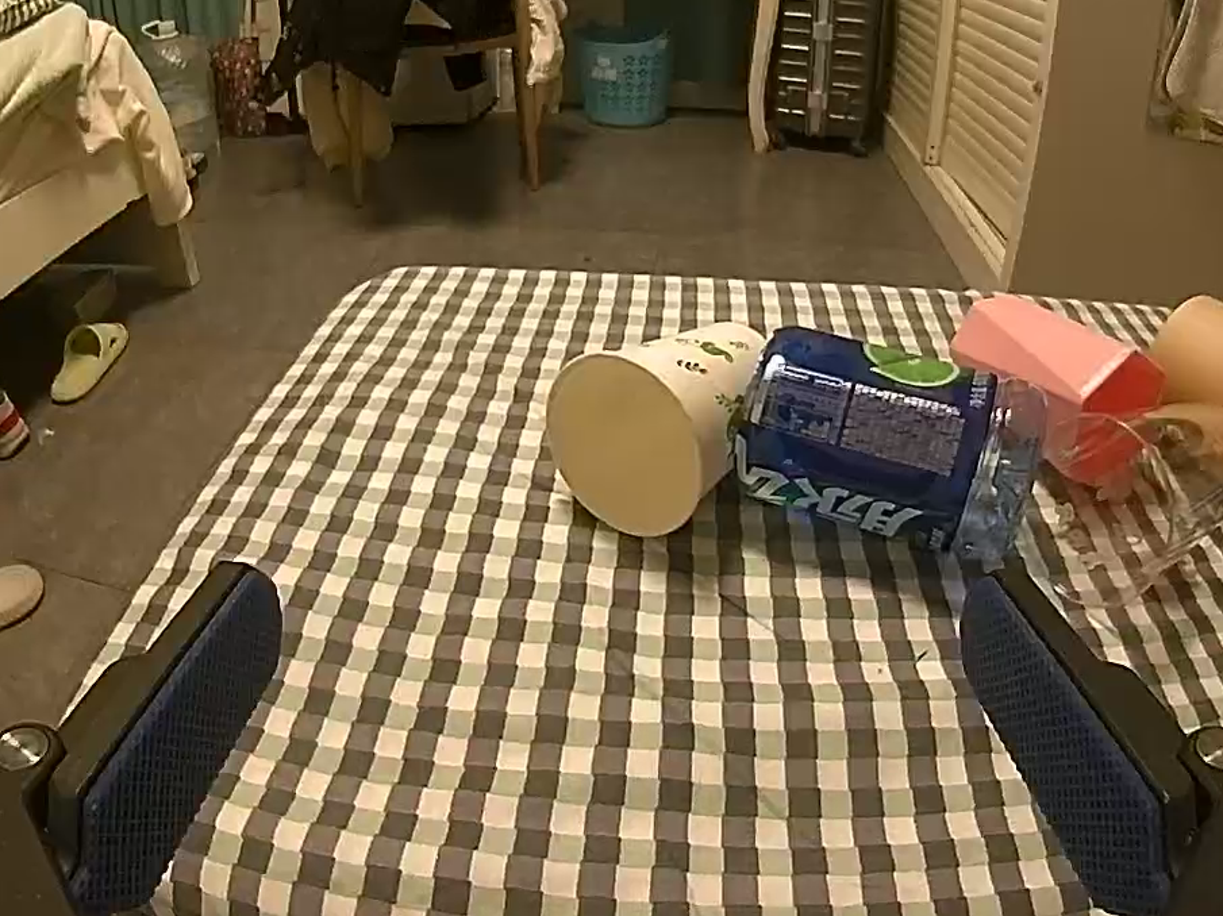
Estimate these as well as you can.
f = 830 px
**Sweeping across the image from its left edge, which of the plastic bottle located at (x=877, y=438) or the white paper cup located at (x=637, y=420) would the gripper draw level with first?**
the white paper cup

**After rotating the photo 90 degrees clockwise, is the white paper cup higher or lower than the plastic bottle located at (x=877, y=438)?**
higher

